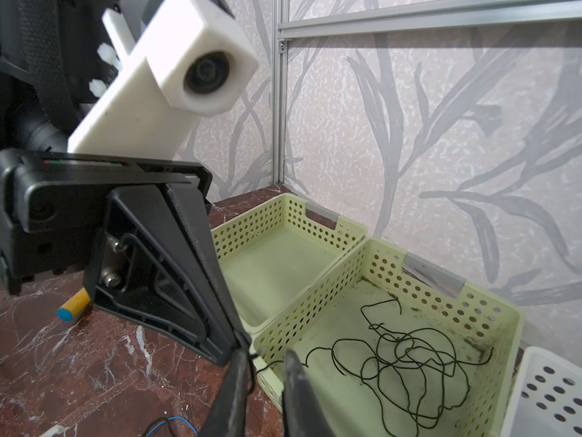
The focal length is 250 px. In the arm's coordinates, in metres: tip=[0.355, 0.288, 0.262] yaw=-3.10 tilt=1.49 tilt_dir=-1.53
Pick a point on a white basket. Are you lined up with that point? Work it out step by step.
White basket: at (548, 390)
Spot straight below the gripper: below the image
Error right in the image ≈ 0.310 m
Error up in the image ≈ 0.089 m
Image right, in the arm's axes = (cos(yaw), sin(yaw)) = (cos(-3.10), sin(-3.10)) = (-0.999, -0.042)
Image up, in the arm's axes = (-sin(yaw), cos(yaw)) = (0.042, -0.999)
Move = error right × image right + error up × image up = 0.310 × (-0.999, -0.042) + 0.089 × (0.042, -0.999) = (-0.306, -0.102) m
New position = tip + move = (0.355, 0.288) + (-0.306, -0.102) = (0.049, 0.186) m
Length of the move = √((-0.306)² + (-0.102)²) = 0.323 m
Lined up (within 0.02 m)? 0.323 ≥ 0.02, so no
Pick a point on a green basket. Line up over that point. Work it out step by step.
Green basket: at (480, 321)
Spot straight below the gripper: below the image
Error right in the image ≈ 0.299 m
Error up in the image ≈ 0.174 m
Image right, in the arm's axes = (cos(yaw), sin(yaw)) = (cos(-3.10), sin(-3.10)) = (-0.999, -0.042)
Image up, in the arm's axes = (-sin(yaw), cos(yaw)) = (0.042, -0.999)
Move = error right × image right + error up × image up = 0.299 × (-0.999, -0.042) + 0.174 × (0.042, -0.999) = (-0.291, -0.186) m
New position = tip + move = (0.355, 0.288) + (-0.291, -0.186) = (0.064, 0.102) m
Length of the move = √((-0.291)² + (-0.186)²) = 0.345 m
Lined up before the move (within 0.02 m)? 0.345 ≥ 0.02, so no
